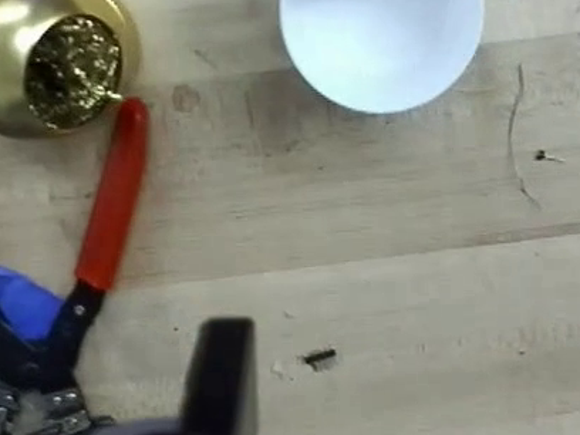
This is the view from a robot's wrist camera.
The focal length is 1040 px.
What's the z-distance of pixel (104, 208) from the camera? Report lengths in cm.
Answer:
Around 46.2 cm.
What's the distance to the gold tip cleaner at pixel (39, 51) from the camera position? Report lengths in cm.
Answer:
Around 39.7 cm.
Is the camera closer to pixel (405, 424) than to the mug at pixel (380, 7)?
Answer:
No.
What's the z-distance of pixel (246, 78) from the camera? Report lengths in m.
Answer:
Around 0.462 m.
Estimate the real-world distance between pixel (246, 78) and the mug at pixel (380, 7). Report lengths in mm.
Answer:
Around 98 mm.
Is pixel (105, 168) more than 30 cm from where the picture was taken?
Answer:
Yes.
